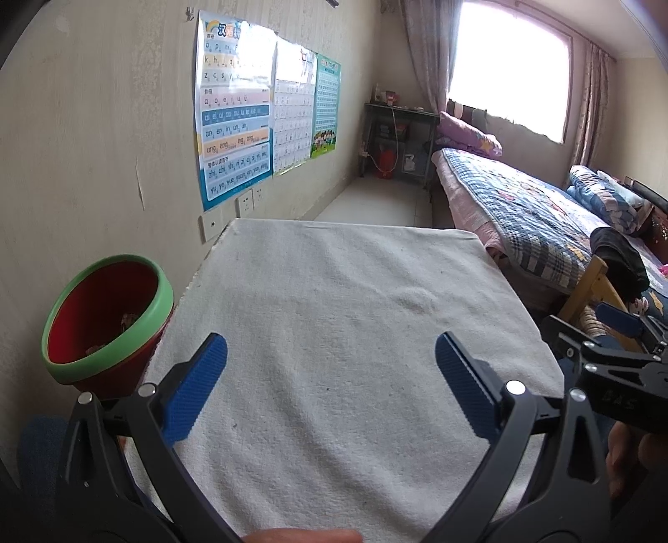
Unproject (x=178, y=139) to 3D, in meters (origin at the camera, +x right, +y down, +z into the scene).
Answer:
(-0.374, -0.301, 0.489)

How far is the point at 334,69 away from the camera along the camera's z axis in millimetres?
1191

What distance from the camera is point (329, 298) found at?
0.340 metres

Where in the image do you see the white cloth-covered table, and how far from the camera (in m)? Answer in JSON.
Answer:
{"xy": [342, 293], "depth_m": 0.351}

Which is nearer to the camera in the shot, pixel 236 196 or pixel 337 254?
pixel 337 254

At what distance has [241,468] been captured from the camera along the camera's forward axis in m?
0.153

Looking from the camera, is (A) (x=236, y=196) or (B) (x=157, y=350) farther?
(A) (x=236, y=196)

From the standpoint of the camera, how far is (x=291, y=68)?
81.4 cm

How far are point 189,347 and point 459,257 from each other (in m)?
0.462

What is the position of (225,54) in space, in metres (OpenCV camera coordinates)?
(-0.300, -0.580, 0.491)

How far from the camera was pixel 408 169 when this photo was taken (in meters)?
2.305

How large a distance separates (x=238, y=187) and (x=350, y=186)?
4.660ft

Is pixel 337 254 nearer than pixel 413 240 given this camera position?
Yes

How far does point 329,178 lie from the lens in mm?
1628

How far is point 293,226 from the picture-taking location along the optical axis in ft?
1.614

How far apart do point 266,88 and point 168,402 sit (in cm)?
96.0

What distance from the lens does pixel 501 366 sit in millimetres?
250

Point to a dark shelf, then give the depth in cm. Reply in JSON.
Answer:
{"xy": [397, 142], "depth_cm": 225.2}

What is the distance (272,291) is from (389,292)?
0.537ft
